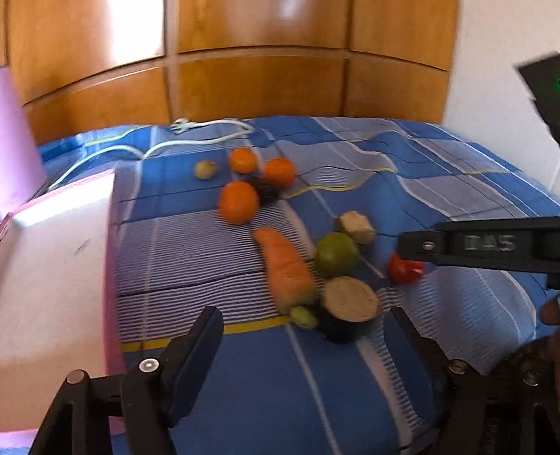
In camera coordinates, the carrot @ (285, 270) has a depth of 16.8 cm.
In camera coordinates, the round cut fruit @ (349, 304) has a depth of 14.6 cm.
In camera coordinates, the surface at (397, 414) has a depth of 11.2 cm.
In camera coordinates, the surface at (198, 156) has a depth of 37.0 cm.
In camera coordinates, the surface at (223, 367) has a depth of 13.8 cm.
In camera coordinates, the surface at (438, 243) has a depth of 10.2 cm.
